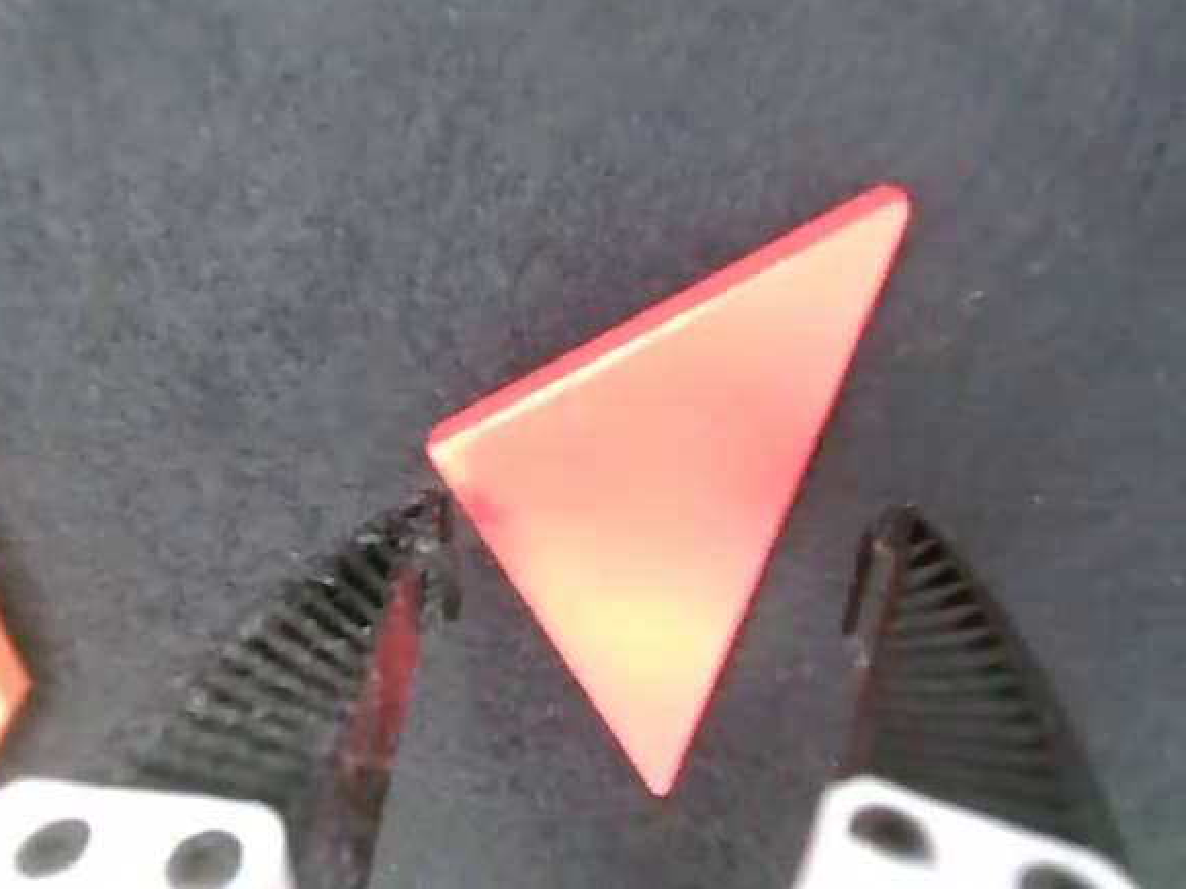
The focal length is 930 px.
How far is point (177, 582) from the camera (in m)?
0.14
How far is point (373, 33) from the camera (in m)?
0.11
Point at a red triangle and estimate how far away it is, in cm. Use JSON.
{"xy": [627, 476], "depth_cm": 12.5}
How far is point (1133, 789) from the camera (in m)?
0.16
